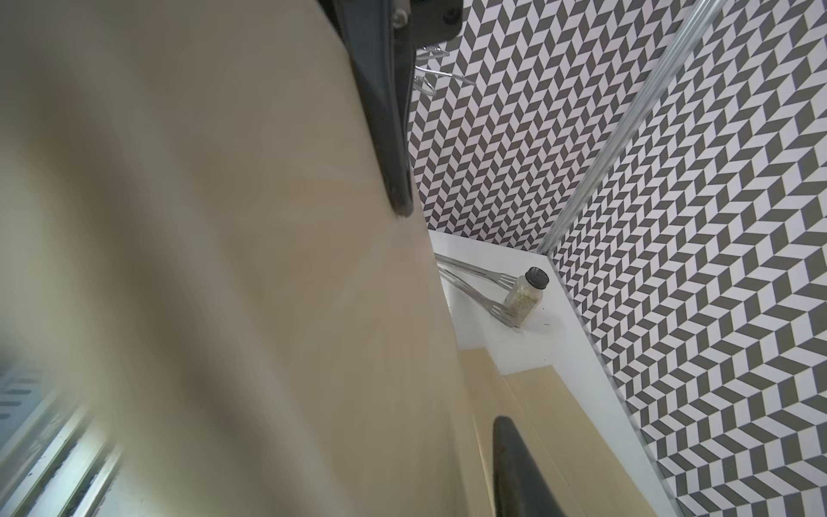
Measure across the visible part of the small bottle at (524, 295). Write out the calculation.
Physical size ≈ 9.9 cm
Opposite edges: (512, 314), (542, 270)
Apparent size = √((542 − 512)² + (314 − 270)²) = 53 px
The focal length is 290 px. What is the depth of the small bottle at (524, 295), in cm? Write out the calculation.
Distance from the camera = focal length × physical size / apparent size = 290 × 9.9 / 53 = 54.2 cm
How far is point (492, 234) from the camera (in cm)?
82.3
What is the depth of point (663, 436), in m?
0.478
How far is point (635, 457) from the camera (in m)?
0.493
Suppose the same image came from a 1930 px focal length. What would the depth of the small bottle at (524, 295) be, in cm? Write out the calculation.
Distance from the camera = focal length × physical size / apparent size = 1930 × 9.9 / 53 = 360.5 cm
